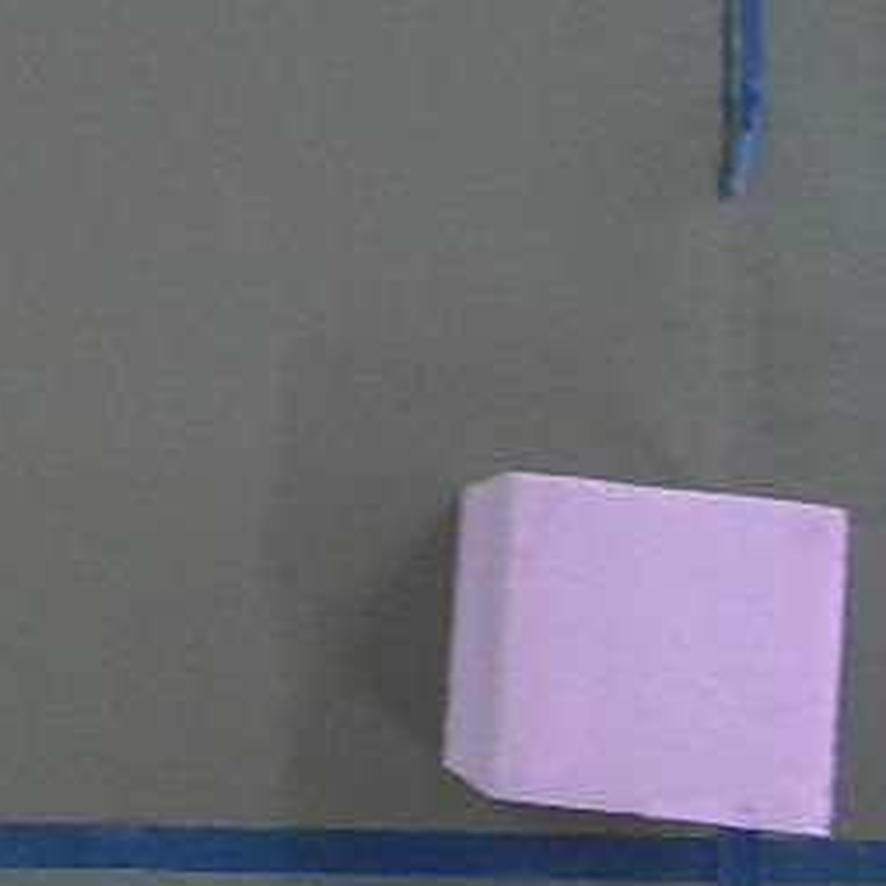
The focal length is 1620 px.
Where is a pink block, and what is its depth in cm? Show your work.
Location: (646, 632)
Edges: (453, 630), (839, 672)
Span in the image = √((839 − 453)² + (672 − 630)²) = 388 px
Real span ≈ 7.6 cm
Distance from the camera = focal length × real span / span in the image = 1620 × 7.6 / 388 = 31.7 cm
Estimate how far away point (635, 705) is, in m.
0.295
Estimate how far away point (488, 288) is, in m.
0.359
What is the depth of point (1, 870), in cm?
34.6
